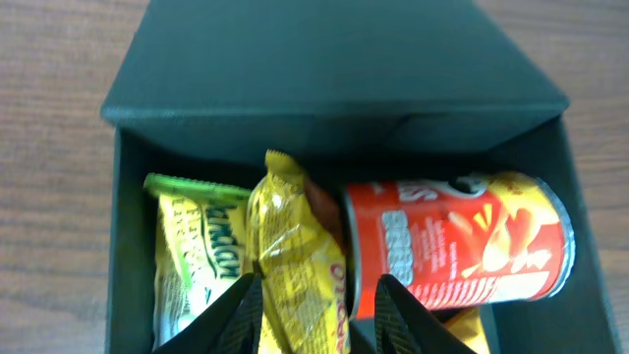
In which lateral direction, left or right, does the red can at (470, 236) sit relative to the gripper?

right

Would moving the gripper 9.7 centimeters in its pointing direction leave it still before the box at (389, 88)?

Nope

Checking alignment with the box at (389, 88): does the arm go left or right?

right

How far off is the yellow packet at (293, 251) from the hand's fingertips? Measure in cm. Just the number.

3.6

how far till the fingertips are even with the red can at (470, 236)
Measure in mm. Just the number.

41

